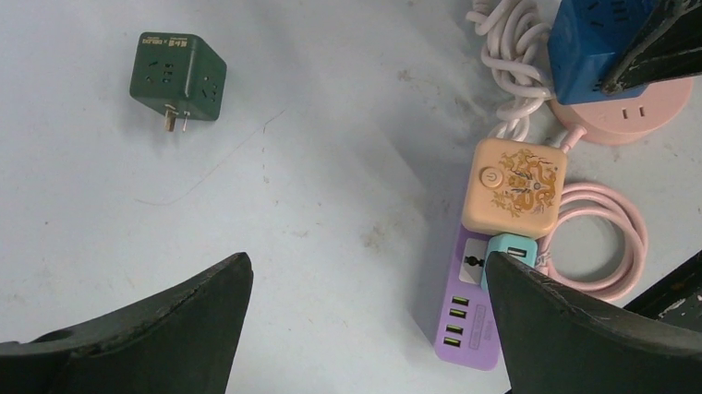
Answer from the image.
Query: A curtain is lowered over the photo from its top edge. Which of the beige cube plug or the purple power strip gets covered first?
Result: the beige cube plug
Query: To get the purple power strip more centred, should the arm rotate the camera a bit right?
Result: yes
Query: From the wrist camera's view, on which side of the gripper, left or right, could another object sit while sharing the beige cube plug's side?
Result: right
Query: To get the purple power strip farther from the gripper, should someone slide it right or left in the camera image?
Result: right
